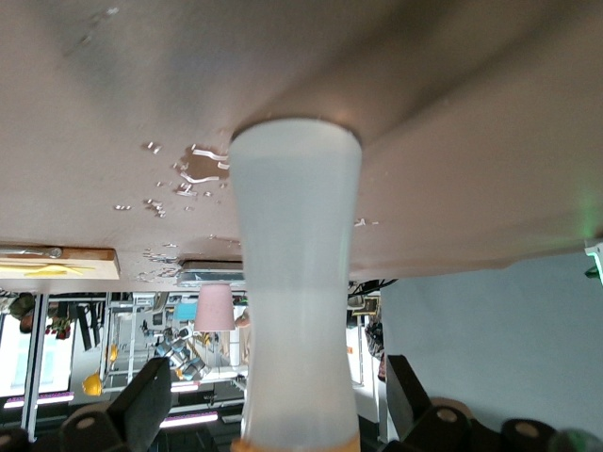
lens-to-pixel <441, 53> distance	12.4 cm
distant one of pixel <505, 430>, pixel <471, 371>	Pixel <471, 371>
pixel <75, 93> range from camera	14.1 cm
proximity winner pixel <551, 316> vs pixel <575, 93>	Pixel <575, 93>
